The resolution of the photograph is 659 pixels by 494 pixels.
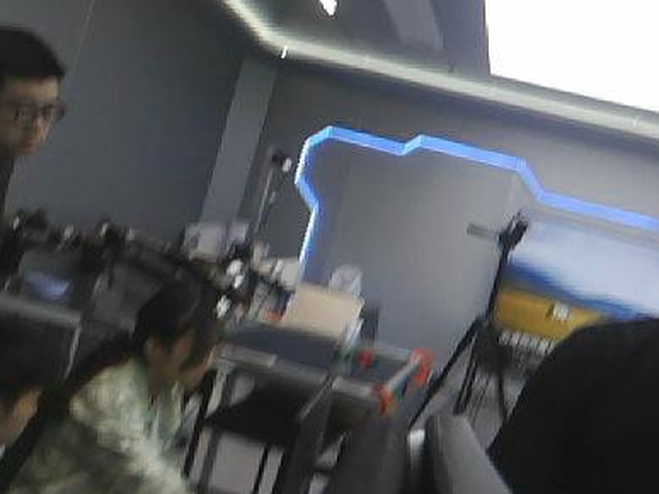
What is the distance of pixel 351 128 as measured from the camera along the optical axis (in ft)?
14.042

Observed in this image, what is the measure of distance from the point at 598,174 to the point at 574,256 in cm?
42.8

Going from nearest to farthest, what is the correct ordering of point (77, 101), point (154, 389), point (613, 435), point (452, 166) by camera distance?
point (613, 435) < point (154, 389) < point (77, 101) < point (452, 166)

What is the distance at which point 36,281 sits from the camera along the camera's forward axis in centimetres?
235.8

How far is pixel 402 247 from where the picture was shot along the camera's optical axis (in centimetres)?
413.4

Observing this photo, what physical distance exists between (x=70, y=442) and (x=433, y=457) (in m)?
1.879

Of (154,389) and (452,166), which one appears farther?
(452,166)

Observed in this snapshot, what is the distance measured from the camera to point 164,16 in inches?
143.72

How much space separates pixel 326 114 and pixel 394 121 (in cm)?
35.5

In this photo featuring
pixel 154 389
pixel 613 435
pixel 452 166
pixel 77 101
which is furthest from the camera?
pixel 452 166

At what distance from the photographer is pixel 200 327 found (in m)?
1.832

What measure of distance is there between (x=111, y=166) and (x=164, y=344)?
6.079ft

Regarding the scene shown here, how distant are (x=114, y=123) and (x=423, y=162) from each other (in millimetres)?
1502

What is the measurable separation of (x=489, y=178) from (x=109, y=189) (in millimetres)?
1779

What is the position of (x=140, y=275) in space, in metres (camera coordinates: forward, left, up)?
(2.285, 0.496, -0.075)

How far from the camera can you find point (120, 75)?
3452mm

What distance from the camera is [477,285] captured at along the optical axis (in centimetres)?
403.1

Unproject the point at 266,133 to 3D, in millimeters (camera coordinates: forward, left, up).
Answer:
(4370, 320, 581)

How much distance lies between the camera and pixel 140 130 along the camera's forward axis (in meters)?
3.662

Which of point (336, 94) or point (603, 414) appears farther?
point (336, 94)

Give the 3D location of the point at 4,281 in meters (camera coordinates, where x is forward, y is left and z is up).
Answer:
(2.238, 0.821, -0.089)

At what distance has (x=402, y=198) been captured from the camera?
164.55 inches
